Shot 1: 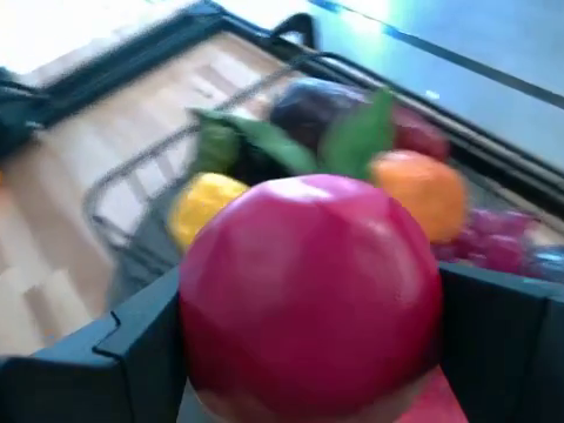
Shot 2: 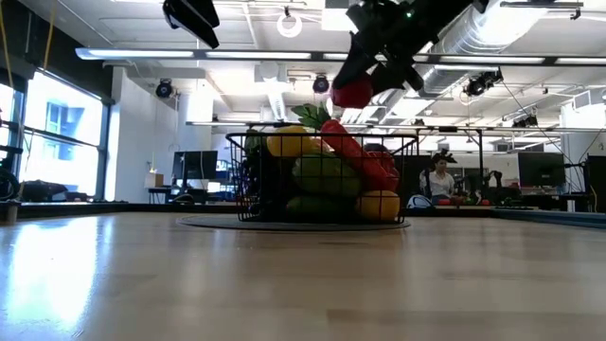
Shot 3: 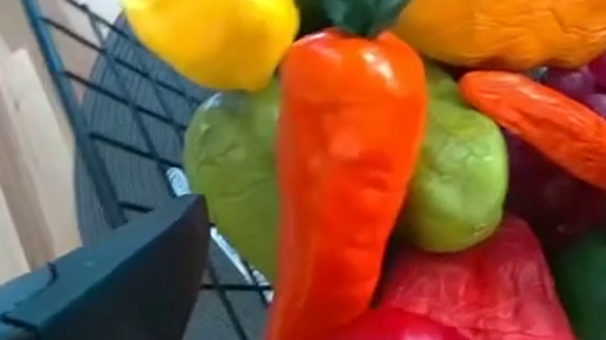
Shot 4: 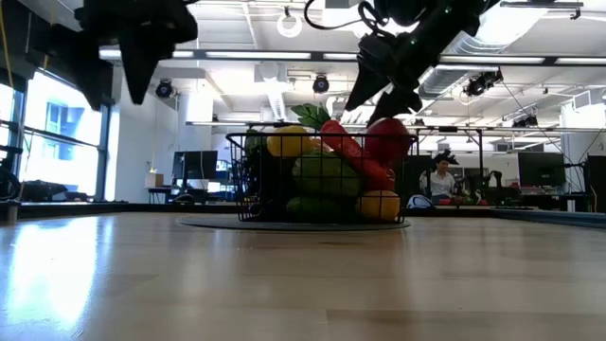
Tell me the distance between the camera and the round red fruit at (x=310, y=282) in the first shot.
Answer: 7.4 centimetres.
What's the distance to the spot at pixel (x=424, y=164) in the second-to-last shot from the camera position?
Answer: 15.1 centimetres.
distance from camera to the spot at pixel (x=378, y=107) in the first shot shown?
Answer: 14.5 centimetres.
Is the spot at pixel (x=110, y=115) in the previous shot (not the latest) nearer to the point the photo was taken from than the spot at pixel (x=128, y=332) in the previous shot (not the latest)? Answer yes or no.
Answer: No.
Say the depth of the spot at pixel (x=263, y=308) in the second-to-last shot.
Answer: 27.7 centimetres.
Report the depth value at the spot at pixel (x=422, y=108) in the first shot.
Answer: 41.9 centimetres.
